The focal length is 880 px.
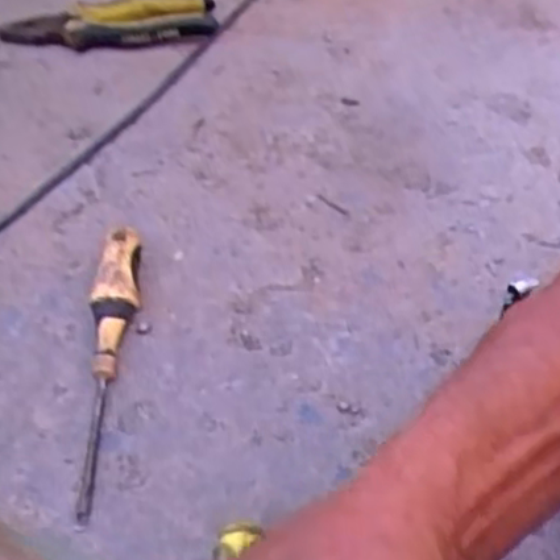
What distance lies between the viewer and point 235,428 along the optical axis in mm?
570

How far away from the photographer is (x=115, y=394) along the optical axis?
586 mm

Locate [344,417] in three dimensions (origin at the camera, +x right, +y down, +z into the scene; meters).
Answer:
(0.042, 0.090, 0.575)

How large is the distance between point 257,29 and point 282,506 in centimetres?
48.9

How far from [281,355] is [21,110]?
1.131 feet

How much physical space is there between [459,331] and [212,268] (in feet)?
0.614

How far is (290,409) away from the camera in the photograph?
578 mm

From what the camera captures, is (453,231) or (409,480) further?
(453,231)

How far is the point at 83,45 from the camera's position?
825mm

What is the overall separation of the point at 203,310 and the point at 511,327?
0.361 m

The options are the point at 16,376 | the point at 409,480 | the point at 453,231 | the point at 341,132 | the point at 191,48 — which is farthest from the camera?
the point at 191,48

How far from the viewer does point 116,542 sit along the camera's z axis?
52.9 cm

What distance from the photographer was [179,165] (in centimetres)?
73.2

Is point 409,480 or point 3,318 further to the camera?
point 3,318

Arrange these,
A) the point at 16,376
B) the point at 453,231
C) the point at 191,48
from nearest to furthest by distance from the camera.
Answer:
the point at 16,376 → the point at 453,231 → the point at 191,48

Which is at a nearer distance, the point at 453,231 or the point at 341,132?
the point at 453,231

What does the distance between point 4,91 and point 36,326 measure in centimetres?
26.7

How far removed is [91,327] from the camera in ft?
2.042

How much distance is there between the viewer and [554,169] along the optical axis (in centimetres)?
71.9

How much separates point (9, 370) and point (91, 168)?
0.199 metres

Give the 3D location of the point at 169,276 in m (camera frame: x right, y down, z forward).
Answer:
(-0.081, -0.003, 0.654)

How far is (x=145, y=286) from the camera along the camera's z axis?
641mm

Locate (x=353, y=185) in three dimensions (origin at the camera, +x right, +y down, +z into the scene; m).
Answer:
(0.059, -0.076, 0.707)
